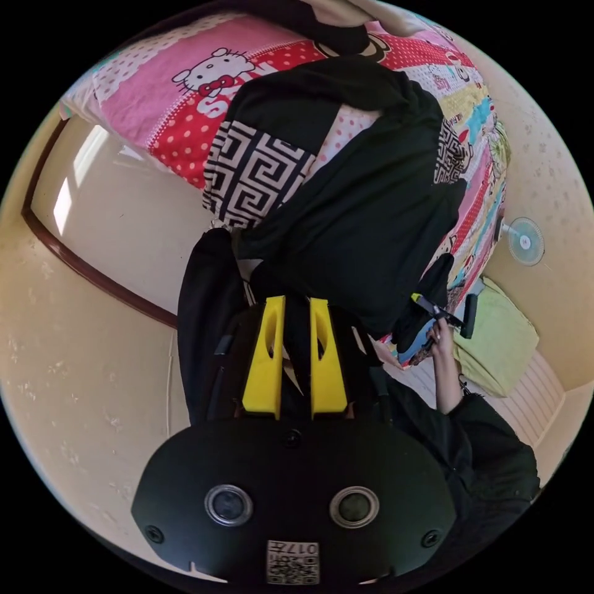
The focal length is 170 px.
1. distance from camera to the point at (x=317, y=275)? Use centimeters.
Approximately 31.2 cm.
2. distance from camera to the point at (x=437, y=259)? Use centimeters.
Approximately 48.1 cm.
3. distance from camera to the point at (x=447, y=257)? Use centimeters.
Approximately 48.1 cm.
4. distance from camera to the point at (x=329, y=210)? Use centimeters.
Approximately 23.1 cm.
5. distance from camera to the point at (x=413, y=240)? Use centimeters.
Approximately 34.4 cm.
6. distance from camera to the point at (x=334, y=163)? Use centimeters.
Approximately 19.4 cm.
